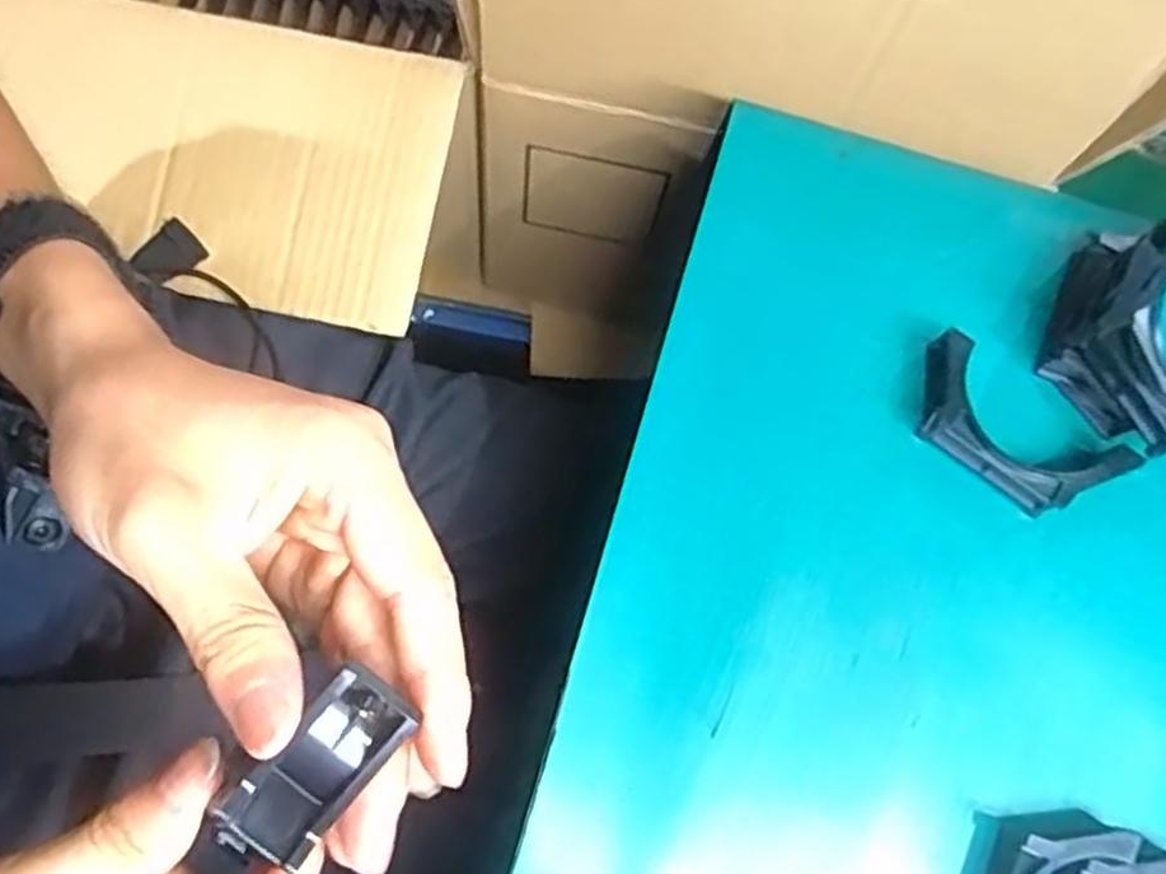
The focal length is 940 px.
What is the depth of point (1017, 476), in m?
0.387
